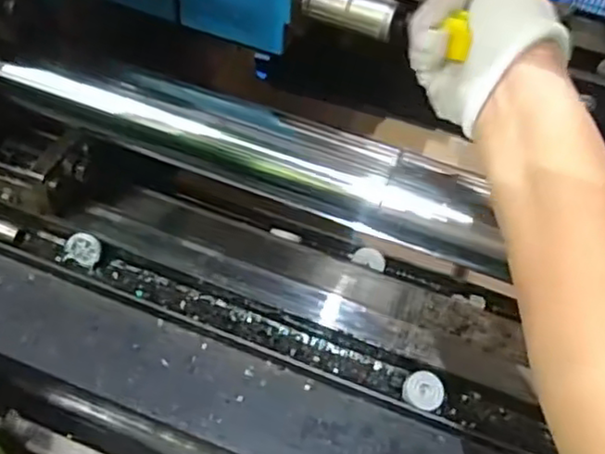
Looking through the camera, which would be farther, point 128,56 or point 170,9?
point 128,56

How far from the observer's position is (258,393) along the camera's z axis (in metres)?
0.513

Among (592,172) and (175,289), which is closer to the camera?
(592,172)

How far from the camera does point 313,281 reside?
561mm

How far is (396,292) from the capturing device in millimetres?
559

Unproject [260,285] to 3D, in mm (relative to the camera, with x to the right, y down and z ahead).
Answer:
(-35, 49, 556)

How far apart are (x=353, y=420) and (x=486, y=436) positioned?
104 mm

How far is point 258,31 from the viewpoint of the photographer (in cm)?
50.6

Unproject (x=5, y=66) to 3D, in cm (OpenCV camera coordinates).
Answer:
(-23.2, -12.5, 51.7)

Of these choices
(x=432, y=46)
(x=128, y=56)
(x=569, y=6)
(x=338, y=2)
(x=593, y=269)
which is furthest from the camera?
(x=569, y=6)

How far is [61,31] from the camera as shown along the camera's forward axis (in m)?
0.590

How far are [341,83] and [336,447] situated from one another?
1.886 ft

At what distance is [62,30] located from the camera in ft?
1.936

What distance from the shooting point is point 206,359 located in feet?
1.737

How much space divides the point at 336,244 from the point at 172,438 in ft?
0.820

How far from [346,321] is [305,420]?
0.286ft

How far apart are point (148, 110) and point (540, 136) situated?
1.192 ft

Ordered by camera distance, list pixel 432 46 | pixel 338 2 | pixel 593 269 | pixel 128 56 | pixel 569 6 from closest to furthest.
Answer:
pixel 593 269, pixel 432 46, pixel 338 2, pixel 128 56, pixel 569 6

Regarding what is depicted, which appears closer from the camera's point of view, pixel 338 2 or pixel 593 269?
pixel 593 269

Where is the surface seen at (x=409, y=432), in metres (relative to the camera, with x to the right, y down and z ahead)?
(0.082, 0.156, 0.505)

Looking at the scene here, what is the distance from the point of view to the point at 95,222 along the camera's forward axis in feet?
1.905

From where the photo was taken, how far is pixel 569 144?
1.075 ft

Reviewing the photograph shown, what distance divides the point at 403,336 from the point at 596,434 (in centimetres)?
23.3
